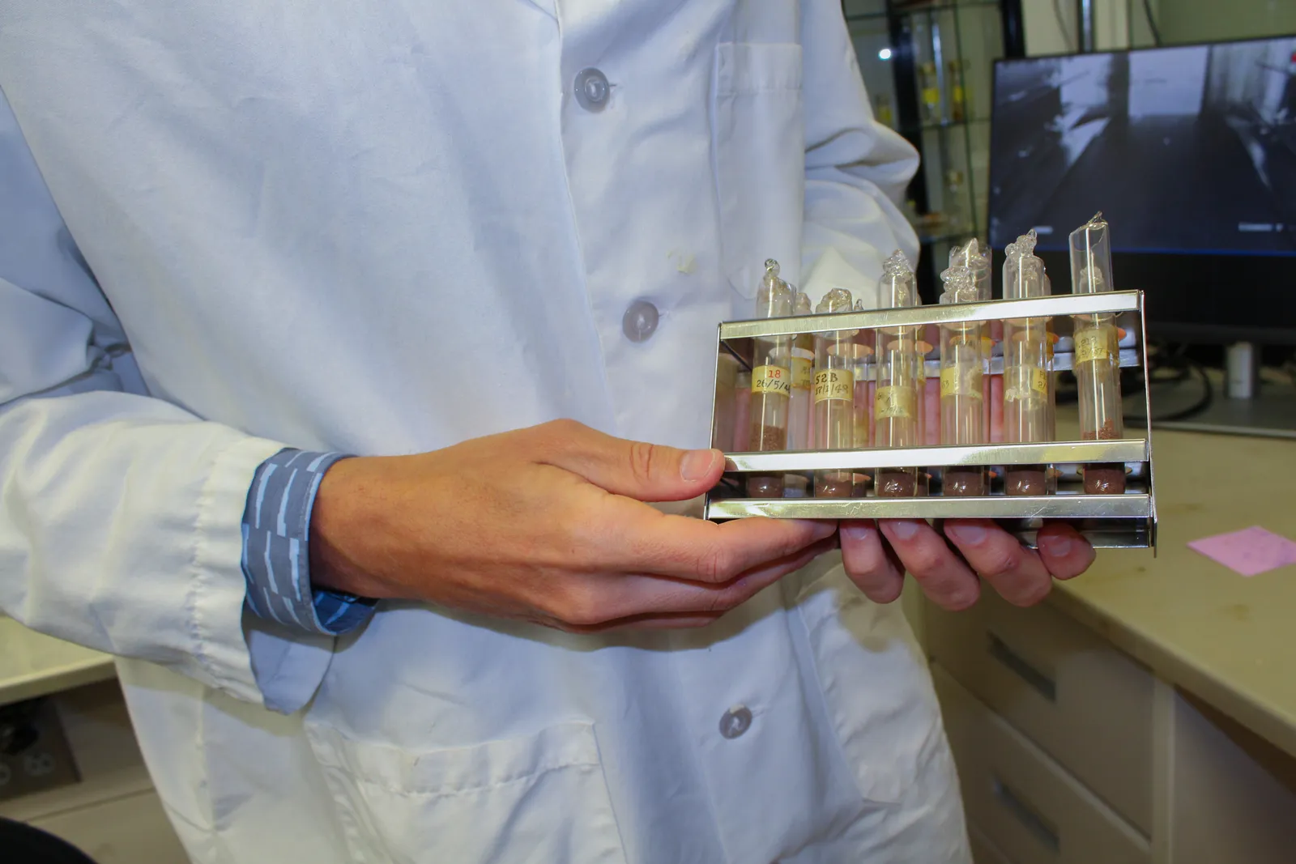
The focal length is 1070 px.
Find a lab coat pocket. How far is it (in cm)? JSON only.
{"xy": [758, 159], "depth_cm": 57.1}
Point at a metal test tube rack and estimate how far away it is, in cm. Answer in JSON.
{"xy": [1004, 509], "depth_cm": 40.7}
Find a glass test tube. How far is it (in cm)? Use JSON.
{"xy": [1097, 354], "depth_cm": 44.7}
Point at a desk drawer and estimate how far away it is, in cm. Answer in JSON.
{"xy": [1056, 692], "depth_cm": 80.4}
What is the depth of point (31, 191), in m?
0.49
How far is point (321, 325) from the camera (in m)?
0.49
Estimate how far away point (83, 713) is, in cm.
90.7
